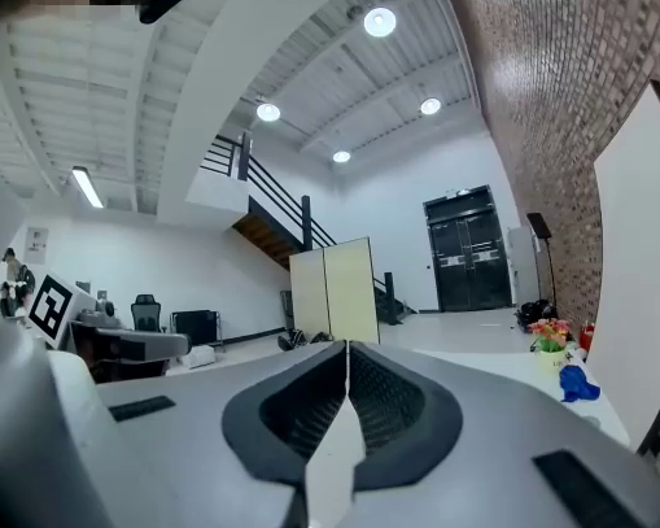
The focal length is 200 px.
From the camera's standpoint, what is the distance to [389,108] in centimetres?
460.7

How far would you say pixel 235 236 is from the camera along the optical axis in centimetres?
441.4

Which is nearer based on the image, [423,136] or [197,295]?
[197,295]

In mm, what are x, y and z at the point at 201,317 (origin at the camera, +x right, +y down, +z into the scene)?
(-2370, 1002, 3281)

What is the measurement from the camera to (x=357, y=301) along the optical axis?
9.642 ft

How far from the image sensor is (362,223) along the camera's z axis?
6.558 metres

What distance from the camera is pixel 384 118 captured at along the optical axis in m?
5.018

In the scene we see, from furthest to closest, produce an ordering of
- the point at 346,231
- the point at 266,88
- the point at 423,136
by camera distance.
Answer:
the point at 346,231
the point at 423,136
the point at 266,88

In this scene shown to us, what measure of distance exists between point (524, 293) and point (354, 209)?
18.456 ft

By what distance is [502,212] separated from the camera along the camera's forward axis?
3785 millimetres

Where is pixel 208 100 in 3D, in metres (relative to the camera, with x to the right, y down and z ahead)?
(-0.934, -1.169, 1.043)

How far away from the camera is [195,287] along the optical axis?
360.5 cm

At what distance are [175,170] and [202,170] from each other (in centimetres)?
109.6

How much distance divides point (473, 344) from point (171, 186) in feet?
15.734

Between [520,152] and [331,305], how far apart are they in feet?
13.925

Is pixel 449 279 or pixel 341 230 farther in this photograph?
pixel 341 230

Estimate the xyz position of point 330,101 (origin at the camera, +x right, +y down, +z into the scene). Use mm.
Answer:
(-90, -4463, 4380)

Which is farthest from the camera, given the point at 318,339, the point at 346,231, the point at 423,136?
the point at 346,231

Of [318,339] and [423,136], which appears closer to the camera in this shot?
[318,339]

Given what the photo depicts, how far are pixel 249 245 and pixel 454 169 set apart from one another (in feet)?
19.546

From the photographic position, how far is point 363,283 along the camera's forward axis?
2.870 m

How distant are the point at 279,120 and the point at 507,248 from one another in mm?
7295

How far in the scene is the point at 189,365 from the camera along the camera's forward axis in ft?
8.450
